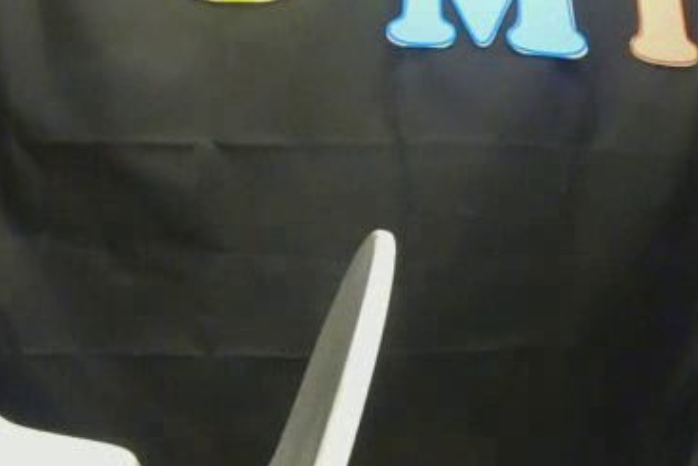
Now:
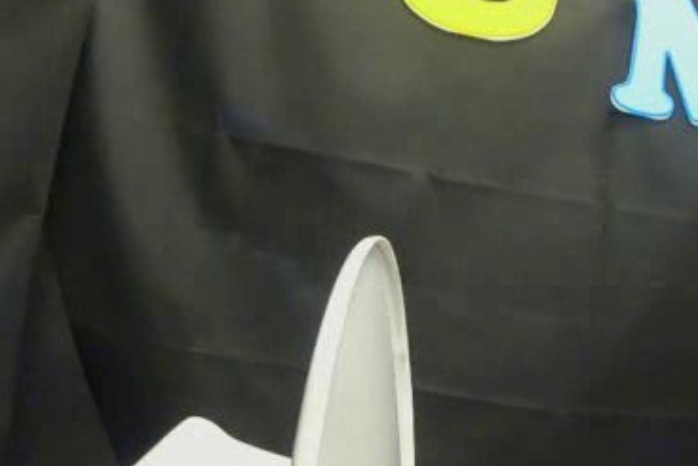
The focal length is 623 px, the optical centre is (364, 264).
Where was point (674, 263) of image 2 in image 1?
[487, 191]
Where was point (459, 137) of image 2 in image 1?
[238, 103]
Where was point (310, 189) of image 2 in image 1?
[105, 178]
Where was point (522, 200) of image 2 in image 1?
[312, 153]
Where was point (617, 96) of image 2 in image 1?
[393, 31]
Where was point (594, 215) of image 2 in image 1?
[390, 156]
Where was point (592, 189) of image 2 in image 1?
[383, 130]
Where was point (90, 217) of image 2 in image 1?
out of view
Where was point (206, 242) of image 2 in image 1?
[21, 247]
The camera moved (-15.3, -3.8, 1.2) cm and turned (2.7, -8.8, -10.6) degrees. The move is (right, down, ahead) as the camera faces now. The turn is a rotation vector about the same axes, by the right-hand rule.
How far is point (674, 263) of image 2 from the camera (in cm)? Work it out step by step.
Match in image 1: (487, 191)
Lens distortion: too large to triangulate
Estimated depth ≈ 99.6 cm
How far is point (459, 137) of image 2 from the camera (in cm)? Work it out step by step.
Match in image 1: (238, 103)
Lens distortion: too large to triangulate
Estimated depth ≈ 98.2 cm
